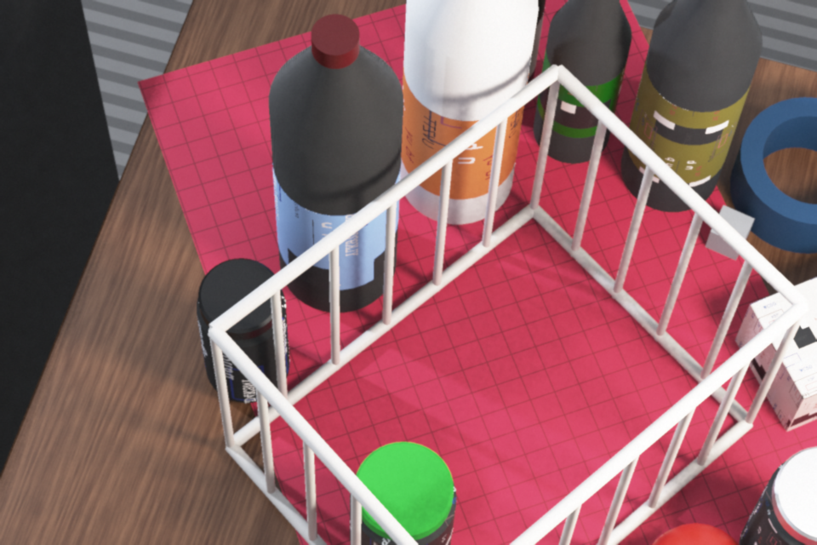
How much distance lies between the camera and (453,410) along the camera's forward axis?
147.1 centimetres

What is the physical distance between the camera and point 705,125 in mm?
1430

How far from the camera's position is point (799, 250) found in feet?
5.028

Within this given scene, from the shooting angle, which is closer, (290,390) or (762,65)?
(290,390)

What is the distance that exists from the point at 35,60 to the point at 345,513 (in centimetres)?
56.9

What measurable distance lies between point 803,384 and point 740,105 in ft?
0.663

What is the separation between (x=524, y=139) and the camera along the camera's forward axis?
1.573m

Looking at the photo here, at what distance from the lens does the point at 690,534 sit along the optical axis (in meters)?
1.367

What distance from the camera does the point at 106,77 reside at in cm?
238.4

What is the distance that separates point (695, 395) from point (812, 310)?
0.225 metres

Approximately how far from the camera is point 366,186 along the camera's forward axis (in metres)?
1.337

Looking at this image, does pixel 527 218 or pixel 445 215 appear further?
pixel 527 218

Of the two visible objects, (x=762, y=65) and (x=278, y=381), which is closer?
(x=278, y=381)

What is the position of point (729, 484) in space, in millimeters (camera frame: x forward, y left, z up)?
(1451, -231, -152)

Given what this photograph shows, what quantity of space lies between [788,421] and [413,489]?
302mm

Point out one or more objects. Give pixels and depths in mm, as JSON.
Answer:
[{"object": "bottle", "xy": [334, 159], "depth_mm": 1294}, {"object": "jar", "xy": [408, 494], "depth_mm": 1327}]

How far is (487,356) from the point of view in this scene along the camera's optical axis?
1490 mm

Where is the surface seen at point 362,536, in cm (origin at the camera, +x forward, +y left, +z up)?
(134.6, 3.0, -17.6)
